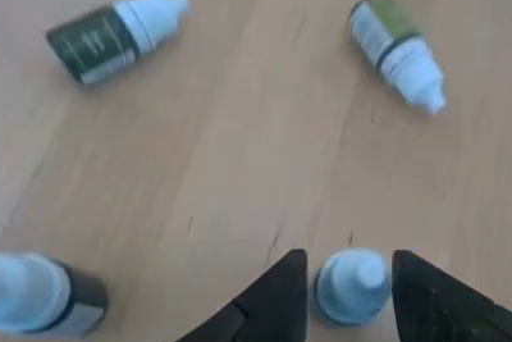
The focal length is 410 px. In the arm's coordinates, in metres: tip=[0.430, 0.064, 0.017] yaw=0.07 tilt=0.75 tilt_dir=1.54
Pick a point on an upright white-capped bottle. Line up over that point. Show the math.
Upright white-capped bottle: at (351, 286)
Spot straight below the gripper: (346, 283)
Offset right in the image ≈ 0.001 m
Offset up in the image ≈ -0.001 m
Image right, in the arm's axes = (cos(yaw), sin(yaw)) = (cos(0.07), sin(0.07)) = (0.998, 0.070)
Image up, in the arm's axes = (-sin(yaw), cos(yaw)) = (-0.070, 0.998)
Move = offset right * image right + offset up * image up = 0.001 * (0.998, 0.070) + (-0.001) * (-0.070, 0.998) = (0.001, -0.001) m
Goal = tip + move = (0.430, 0.064) + (0.001, -0.001) = (0.431, 0.063) m
Distance to move = sqrt(0.001^2 + (-0.001)^2) = 0.001 m
Lined up to begin with (within 0.02 m)? 0.001 < 0.02, so yes
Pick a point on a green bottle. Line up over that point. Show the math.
Green bottle: at (397, 48)
Spot straight below the gripper: (346, 283)
Offset right in the image ≈ 0.021 m
Offset up in the image ≈ 0.082 m
Image right, in the arm's axes = (cos(yaw), sin(yaw)) = (cos(0.07), sin(0.07)) = (0.998, 0.070)
Image up, in the arm's axes = (-sin(yaw), cos(yaw)) = (-0.070, 0.998)
Move = offset right * image right + offset up * image up = 0.021 * (0.998, 0.070) + 0.082 * (-0.070, 0.998) = (0.015, 0.083) m
Goal = tip + move = (0.430, 0.064) + (0.015, 0.083) = (0.445, 0.147) m
Distance to move = sqrt(0.015^2 + 0.083^2) = 0.084 m
Lined up to begin with (within 0.02 m)? 0.084 >= 0.02, so no
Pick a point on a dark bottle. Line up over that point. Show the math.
Dark bottle: at (110, 35)
Spot straight below the gripper: (346, 283)
Offset right in the image ≈ -0.076 m
Offset up in the image ≈ 0.080 m
Image right, in the arm's axes = (cos(yaw), sin(yaw)) = (cos(0.07), sin(0.07)) = (0.998, 0.070)
Image up, in the arm's axes = (-sin(yaw), cos(yaw)) = (-0.070, 0.998)
Move = offset right * image right + offset up * image up = -0.076 * (0.998, 0.070) + 0.080 * (-0.070, 0.998) = (-0.081, 0.075) m
Goal = tip + move = (0.430, 0.064) + (-0.081, 0.075) = (0.349, 0.139) m
Distance to move = sqrt((-0.081)^2 + 0.075^2) = 0.110 m
Lined up to begin with (within 0.02 m)? 0.110 >= 0.02, so no
